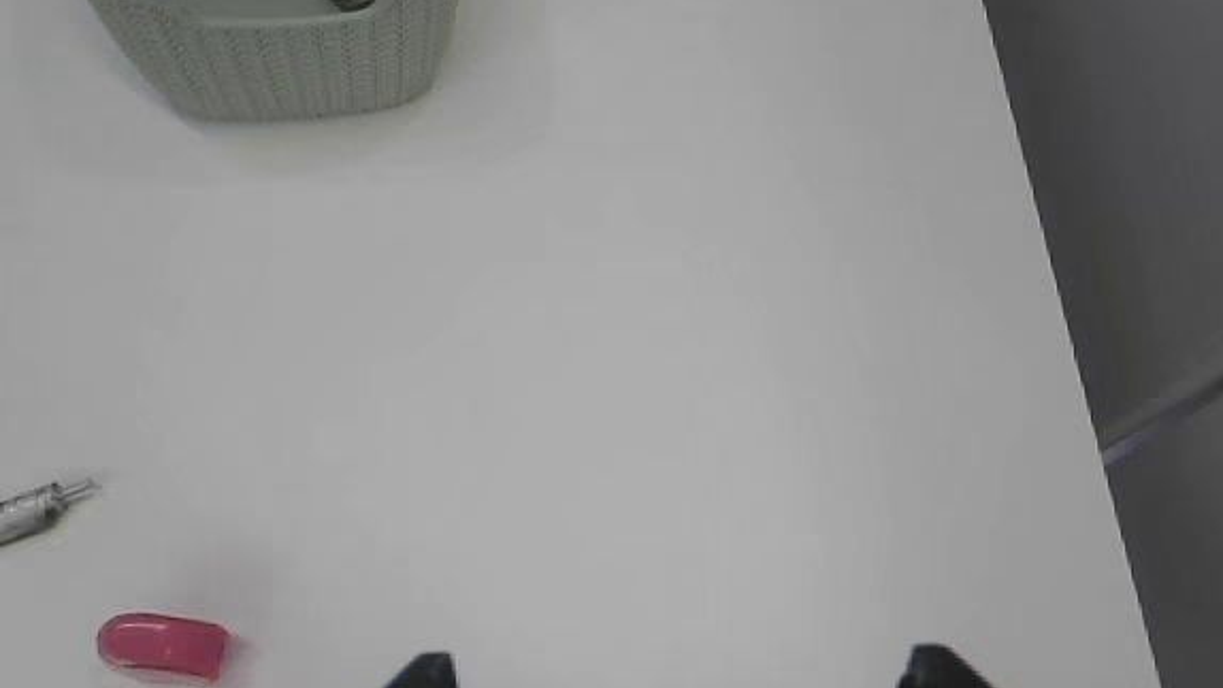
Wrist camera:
Tell me the width of the pink sharpener in the real world.
Answer: 1.8 centimetres
